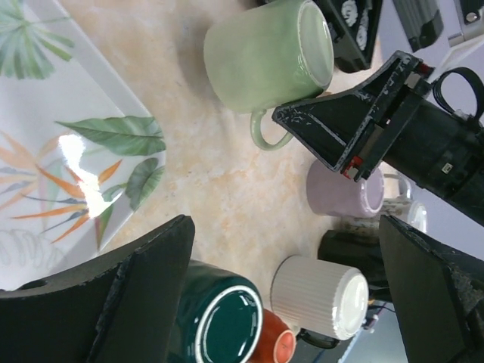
Distance the end effector must still advance to come level with the purple mug seen at (340,197), in m? Tell me briefly.
Answer: About 0.193 m along the axis.
In a straight line, how far is the dark green mug seen at (218,321) from the fingertips, in m? Tell me briefly.
Answer: Roughly 0.138 m.
Is the tool tip left of the purple mug seen at (340,197)?
Answer: yes
Please report the left/right offset of the tray seen at (62,147) from the gripper. Use m. Tell me briefly.
Answer: Should be 0.158 m left.
The tray seen at (62,147): how far in front of the fingers, along the direction the hand points, in m? Tell me briefly.
Answer: 0.085 m in the pointing direction.
